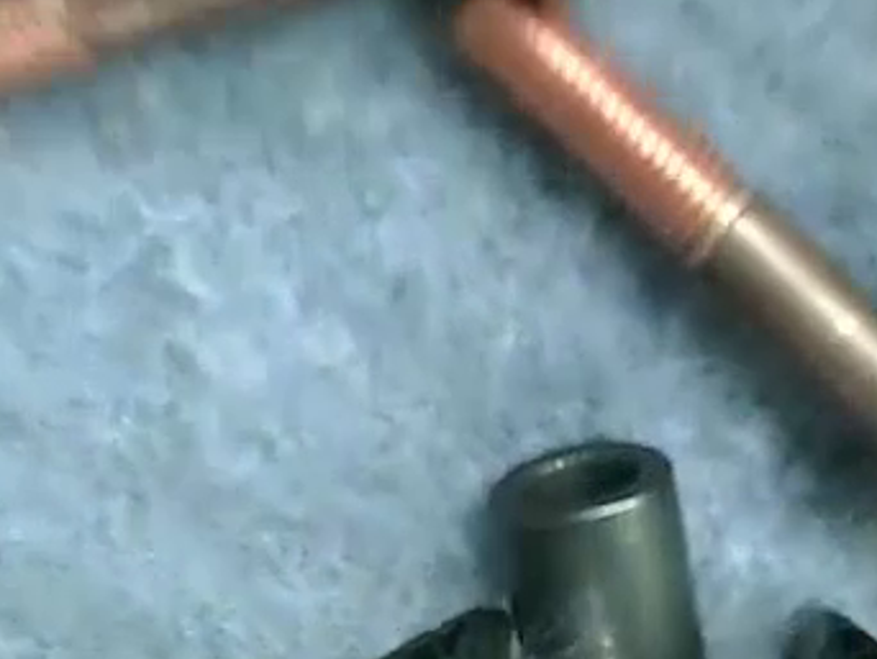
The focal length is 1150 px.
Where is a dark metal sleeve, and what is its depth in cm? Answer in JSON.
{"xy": [591, 521], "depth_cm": 10.3}
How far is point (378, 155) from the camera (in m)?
0.11
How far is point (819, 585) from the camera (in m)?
0.12
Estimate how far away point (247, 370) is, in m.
0.11
